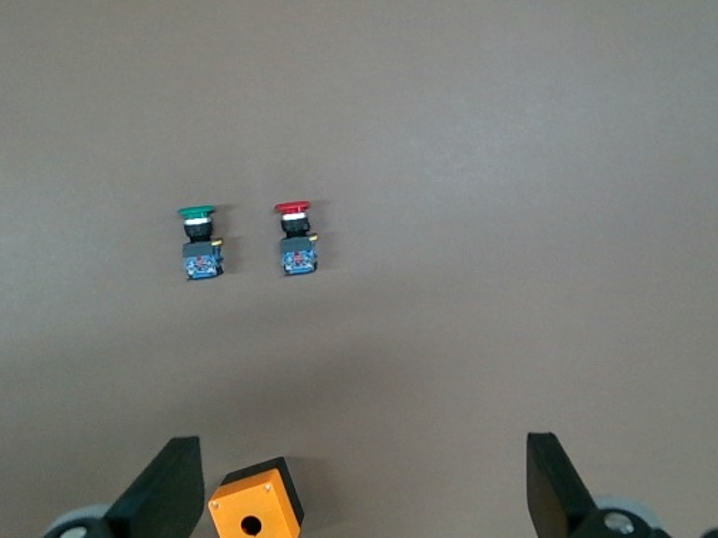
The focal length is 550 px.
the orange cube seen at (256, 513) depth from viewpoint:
596mm
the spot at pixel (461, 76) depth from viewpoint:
595mm
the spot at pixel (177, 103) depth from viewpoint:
622mm
